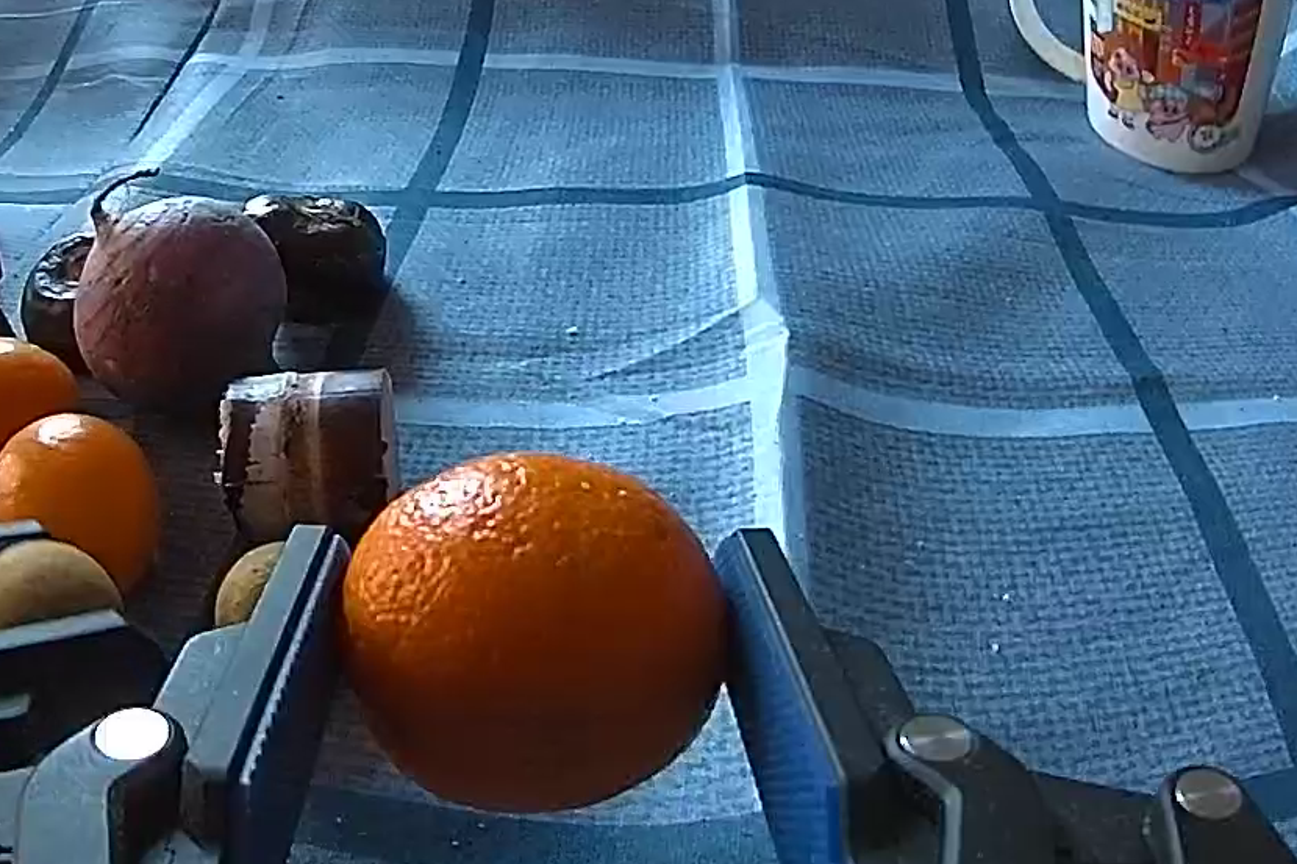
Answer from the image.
Going by the picture, should the mug be shifted right or left to make it more off-centre?
1. left
2. right
2
After releasing the orange @ column 535, row 628, which way in the camera image should the wrist move to get to the mug, left or right?
1. left
2. right
2
Ranked by vertical place in the image, with rank 1 nearest the top edge, which of the mug or the orange @ column 535, row 628 has the higher-numbered rank?
1. the mug
2. the orange
2
A time-of-flight sensor at the camera times light round trips. Which gives the longer round trip: the mug or the orange @ column 535, row 628?
1. the mug
2. the orange
1
Is `depth(the orange @ column 535, row 628) - depth(the mug)` positive or negative?
1. negative
2. positive
1
Turn the image upside down: which of the mug or the orange @ column 535, row 628 would now appear lower?
1. the mug
2. the orange
1
